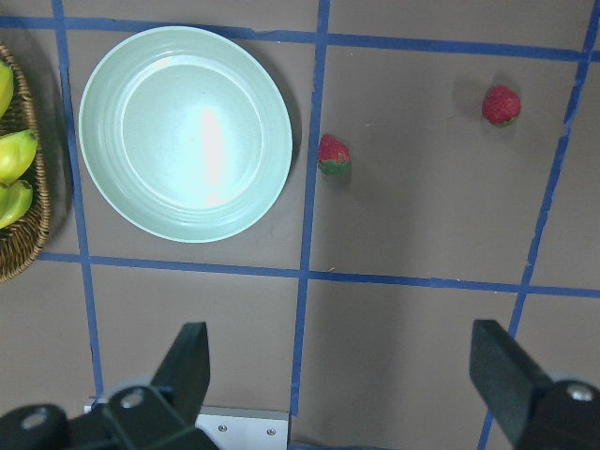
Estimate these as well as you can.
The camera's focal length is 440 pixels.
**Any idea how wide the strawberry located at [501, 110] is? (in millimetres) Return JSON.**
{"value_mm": 32}

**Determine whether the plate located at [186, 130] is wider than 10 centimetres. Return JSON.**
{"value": true}

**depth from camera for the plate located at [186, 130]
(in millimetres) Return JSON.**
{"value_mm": 418}

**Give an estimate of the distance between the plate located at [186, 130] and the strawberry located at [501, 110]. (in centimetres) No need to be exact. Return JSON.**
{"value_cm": 29}

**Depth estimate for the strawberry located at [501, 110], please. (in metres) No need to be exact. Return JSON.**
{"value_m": 0.38}

